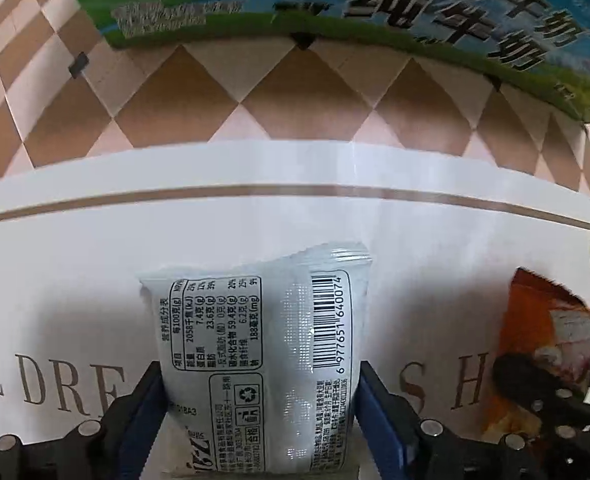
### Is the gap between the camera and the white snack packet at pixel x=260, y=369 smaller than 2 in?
No

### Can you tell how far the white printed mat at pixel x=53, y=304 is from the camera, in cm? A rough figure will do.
It's 10 cm away.

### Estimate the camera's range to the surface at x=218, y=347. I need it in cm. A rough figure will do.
Somewhere near 9 cm.

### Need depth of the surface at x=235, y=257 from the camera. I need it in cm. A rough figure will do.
I'd estimate 11 cm.

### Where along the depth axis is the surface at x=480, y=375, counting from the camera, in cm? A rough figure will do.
About 12 cm.

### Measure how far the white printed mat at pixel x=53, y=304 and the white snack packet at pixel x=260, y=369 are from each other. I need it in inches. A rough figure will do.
Best guess: 4 in.

